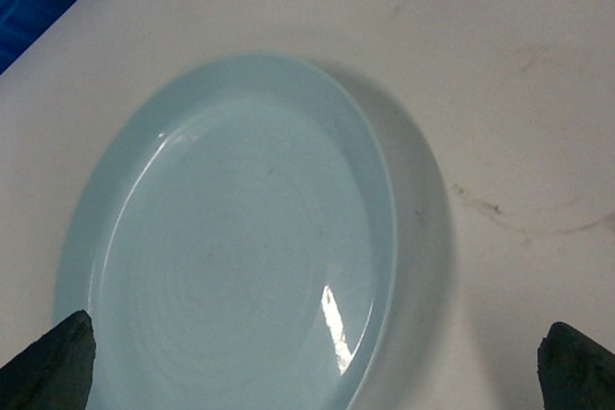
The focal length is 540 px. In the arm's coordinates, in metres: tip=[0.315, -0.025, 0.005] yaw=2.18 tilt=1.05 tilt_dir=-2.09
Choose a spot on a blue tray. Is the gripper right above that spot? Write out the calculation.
Blue tray: at (243, 282)
Where the gripper would land: (457, 370)
Offset right in the picture ≈ -0.083 m
Offset up in the picture ≈ 0.040 m
Picture right, in the arm's axes = (cos(yaw), sin(yaw)) = (cos(2.18), sin(2.18)) = (-0.572, 0.820)
Picture up, in the arm's axes = (-sin(yaw), cos(yaw)) = (-0.820, -0.572)
Move = offset right × picture right + offset up × picture up = -0.083 × (-0.572, 0.820) + 0.040 × (-0.820, -0.572) = (0.015, -0.091) m
New position = tip + move = (0.315, -0.025) + (0.015, -0.091) = (0.330, -0.116) m
Distance to move = √(0.015² + (-0.091)²) = 0.092 m
Lined up (within 0.02 m)? 0.092 ≥ 0.02, so no
